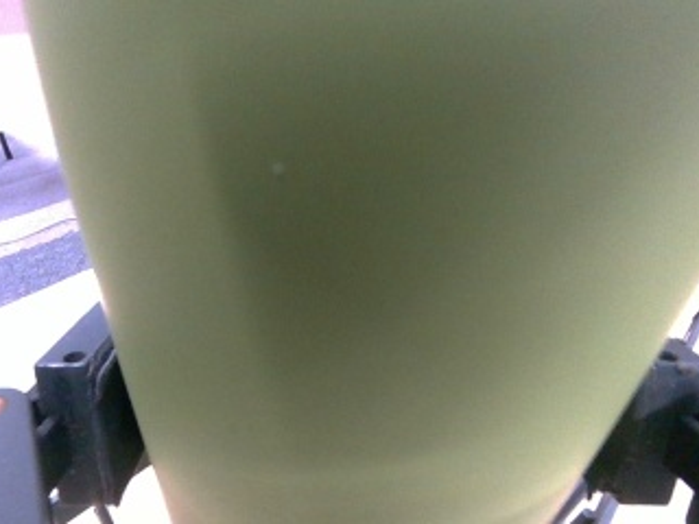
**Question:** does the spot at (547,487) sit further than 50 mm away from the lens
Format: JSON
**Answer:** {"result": true}

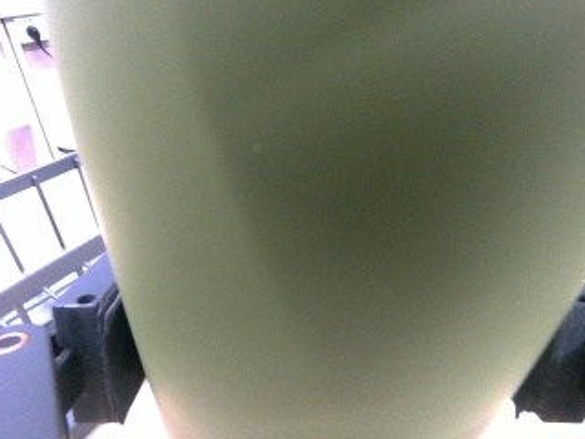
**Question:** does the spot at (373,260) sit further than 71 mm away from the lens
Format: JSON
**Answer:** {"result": false}

